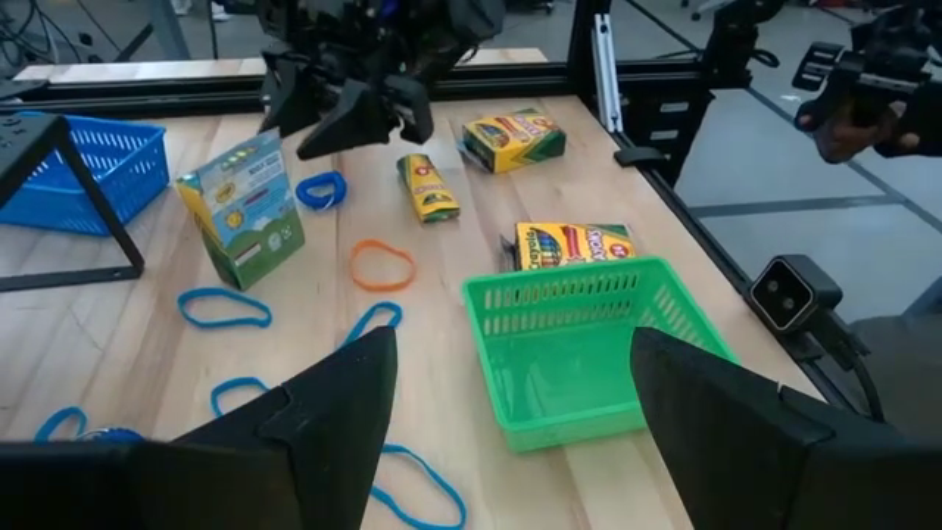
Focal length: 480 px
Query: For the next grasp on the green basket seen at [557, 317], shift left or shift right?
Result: right
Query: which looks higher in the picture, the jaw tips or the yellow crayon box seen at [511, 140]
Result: the yellow crayon box seen at [511, 140]
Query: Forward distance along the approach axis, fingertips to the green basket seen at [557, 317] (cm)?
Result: 22.9 cm
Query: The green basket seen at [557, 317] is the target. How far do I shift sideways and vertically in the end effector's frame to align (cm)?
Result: 5.1 cm right, then 10.1 cm down
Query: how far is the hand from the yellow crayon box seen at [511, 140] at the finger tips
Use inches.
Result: 17.7 in
